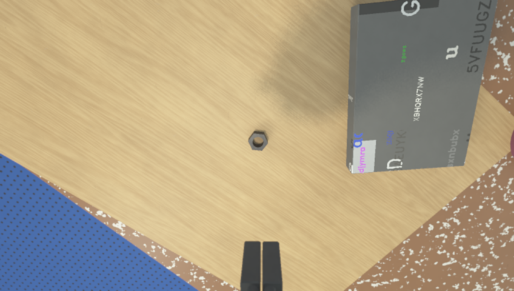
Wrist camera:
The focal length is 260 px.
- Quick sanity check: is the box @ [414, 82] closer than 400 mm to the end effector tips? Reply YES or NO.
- YES.
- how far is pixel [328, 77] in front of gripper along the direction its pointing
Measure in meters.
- Depth-wise, along the approach, pixel [328, 77] lies in front of the fingers by 0.178 m.
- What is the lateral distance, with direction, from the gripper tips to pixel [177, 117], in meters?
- For the fingers to line up with pixel [177, 117], the hand should shift 0.094 m to the left.
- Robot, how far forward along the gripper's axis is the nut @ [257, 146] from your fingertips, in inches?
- Depth-wise, along the approach, the nut @ [257, 146] lies in front of the fingers by 6.9 in.
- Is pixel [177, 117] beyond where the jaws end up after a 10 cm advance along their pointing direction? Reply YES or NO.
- YES.
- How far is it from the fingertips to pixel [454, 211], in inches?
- The Euclidean distance from the gripper fingertips to pixel [454, 211] is 12.4 in.
